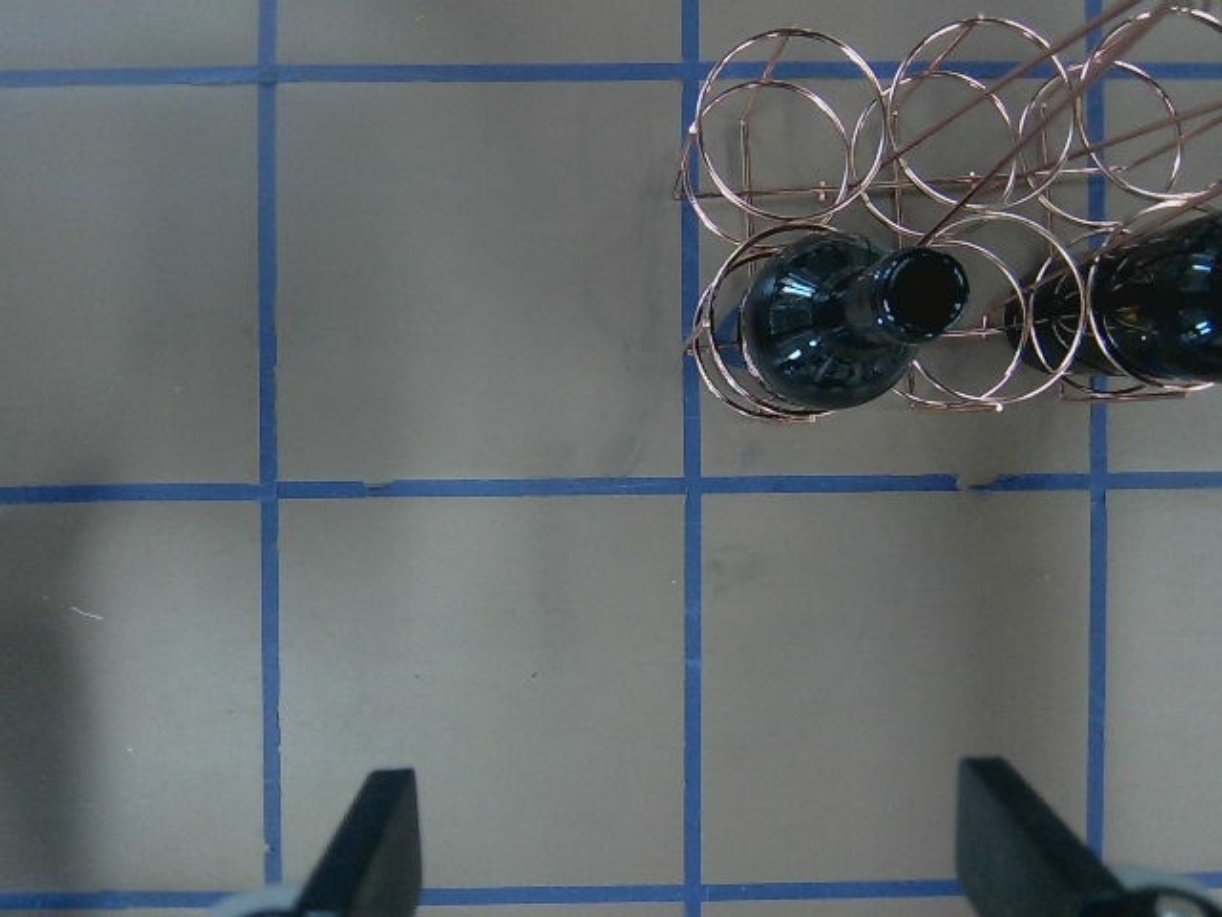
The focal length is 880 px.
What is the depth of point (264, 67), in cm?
50.4
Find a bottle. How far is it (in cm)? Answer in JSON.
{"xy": [854, 291], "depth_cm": 28.7}
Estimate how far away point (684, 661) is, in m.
0.52
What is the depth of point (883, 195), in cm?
51.4
